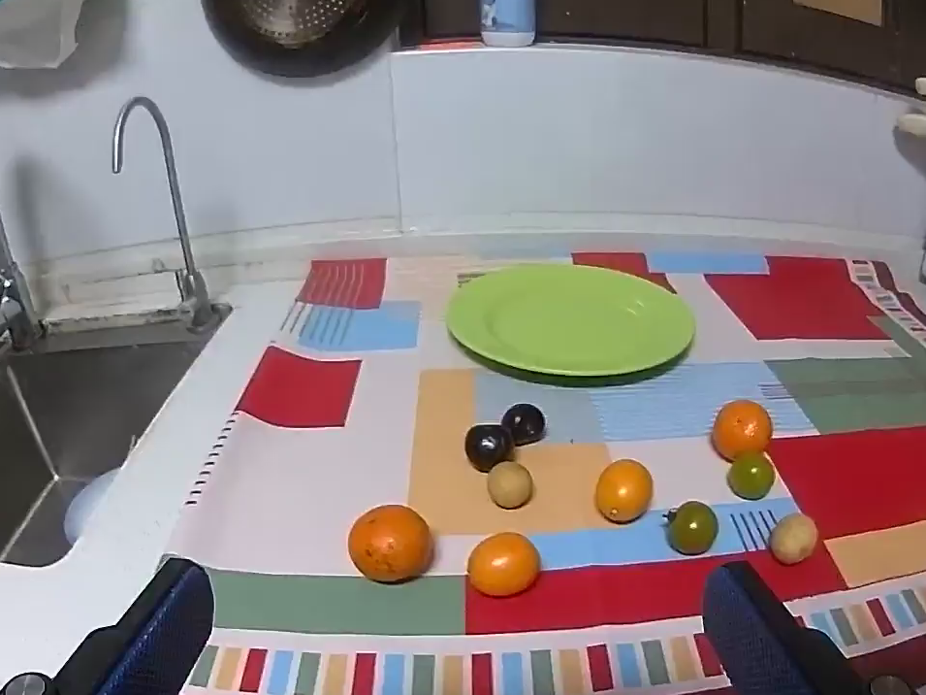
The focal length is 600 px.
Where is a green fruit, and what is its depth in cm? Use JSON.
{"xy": [687, 526], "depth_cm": 29.2}
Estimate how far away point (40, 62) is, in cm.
48.0
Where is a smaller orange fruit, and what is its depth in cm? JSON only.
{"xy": [622, 491], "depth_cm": 31.3}
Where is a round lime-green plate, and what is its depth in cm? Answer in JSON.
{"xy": [548, 316], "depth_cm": 54.1}
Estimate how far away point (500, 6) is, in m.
0.524
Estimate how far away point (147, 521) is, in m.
0.334
